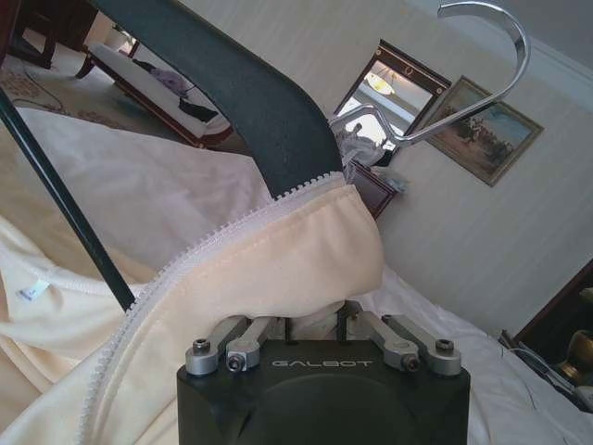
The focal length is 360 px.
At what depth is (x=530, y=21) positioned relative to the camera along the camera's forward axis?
280.9cm

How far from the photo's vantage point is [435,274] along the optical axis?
3.381m

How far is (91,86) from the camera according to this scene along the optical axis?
349.8cm

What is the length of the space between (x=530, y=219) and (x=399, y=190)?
4.025ft

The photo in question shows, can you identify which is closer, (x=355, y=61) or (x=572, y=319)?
(x=572, y=319)

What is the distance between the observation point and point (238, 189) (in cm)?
108.8

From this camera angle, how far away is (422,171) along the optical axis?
334.8cm

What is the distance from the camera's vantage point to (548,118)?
3020 millimetres

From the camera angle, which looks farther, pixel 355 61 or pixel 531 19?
pixel 355 61

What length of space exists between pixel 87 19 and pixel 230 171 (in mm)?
4604

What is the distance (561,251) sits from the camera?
305.9 centimetres

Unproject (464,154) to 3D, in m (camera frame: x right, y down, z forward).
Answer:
(1.540, -0.624, 3.218)

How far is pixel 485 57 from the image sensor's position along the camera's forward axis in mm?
3125

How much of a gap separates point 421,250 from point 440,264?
0.703ft

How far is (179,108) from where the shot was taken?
318.5cm

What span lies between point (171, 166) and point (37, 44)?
3.700 m

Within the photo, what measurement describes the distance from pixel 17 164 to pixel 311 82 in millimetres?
3416

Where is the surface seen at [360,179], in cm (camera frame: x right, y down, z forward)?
(57.5, -37.5, 302.9)

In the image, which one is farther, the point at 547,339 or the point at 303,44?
the point at 303,44

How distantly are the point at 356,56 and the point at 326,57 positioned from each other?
0.946ft

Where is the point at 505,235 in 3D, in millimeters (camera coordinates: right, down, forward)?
(1885, 95, 3179)
